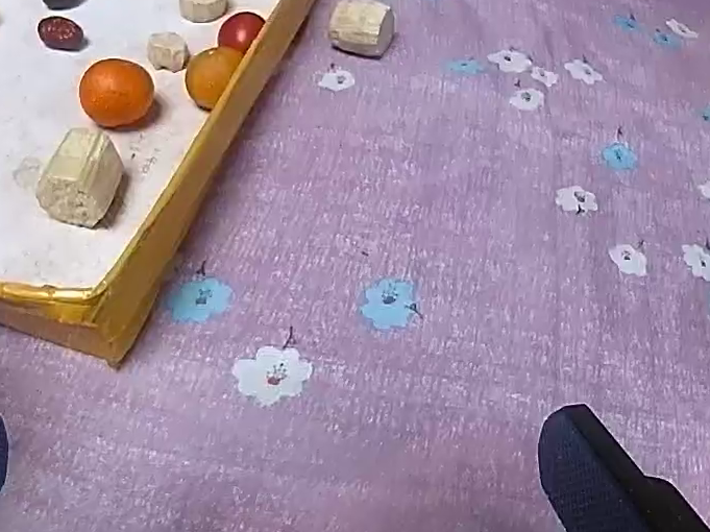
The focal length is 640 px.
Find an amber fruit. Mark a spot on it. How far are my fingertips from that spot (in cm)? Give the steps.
Where the fingertips would meet: pixel (272, 397), depth ~ 12.9 cm
Amber fruit: pixel (118, 92), depth ~ 28.0 cm
Forward = object depth - fingertip depth = 28.0 - 12.9 = 15.1 cm
Right of the fingertips ~ -6.8 cm
Down from the fingertips ~ -9.5 cm
Total distance = sqrt(forward**2 + right**2 + down**2) = sqrt(15.1**2 + (-6.8)**2 + (-9.5)**2) = 19.1 cm
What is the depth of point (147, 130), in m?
0.30
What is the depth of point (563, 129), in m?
0.30
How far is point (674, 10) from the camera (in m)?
0.40
